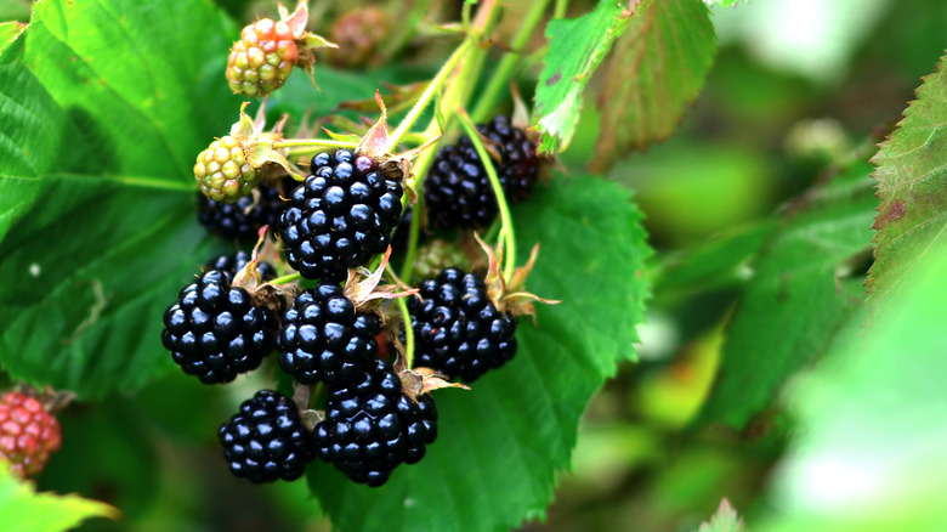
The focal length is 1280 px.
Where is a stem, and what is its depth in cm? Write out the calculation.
Pixel: (498, 193)
Edges: (464, 112), (511, 276)
Span in the image = √((511 - 464)² + (276 - 112)²) = 171 px
Real span ≈ 3.0 cm
Distance from the camera = focal length · real span / span in the image = 1280 · 3.0 / 171 = 22.5 cm
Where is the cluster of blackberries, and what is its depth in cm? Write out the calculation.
Pixel: (336, 321)
Edges: (224, 445), (508, 120)
Span in the image = √((508 - 224)² + (445 - 120)²) = 432 px
Real span ≈ 7.0 cm
Distance from the camera = focal length · real span / span in the image = 1280 · 7.0 / 432 = 20.7 cm
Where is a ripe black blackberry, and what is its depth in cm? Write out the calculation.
Pixel: (340, 215)
Edges: (298, 270), (378, 163)
Span in the image = √((378 - 298)² + (270 - 163)²) = 134 px
Real span ≈ 2.1 cm
Distance from the camera = focal length · real span / span in the image = 1280 · 2.1 / 134 = 20.1 cm
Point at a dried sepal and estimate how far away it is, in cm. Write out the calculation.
Pixel: (515, 284)
Edges: (475, 233), (534, 316)
Span in the image = √((534 - 475)² + (316 - 233)²) = 102 px
Real span ≈ 1.8 cm
Distance from the camera = focal length · real span / span in the image = 1280 · 1.8 / 102 = 22.6 cm
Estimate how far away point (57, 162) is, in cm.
23.7
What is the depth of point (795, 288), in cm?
28.4
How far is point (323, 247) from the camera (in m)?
0.20
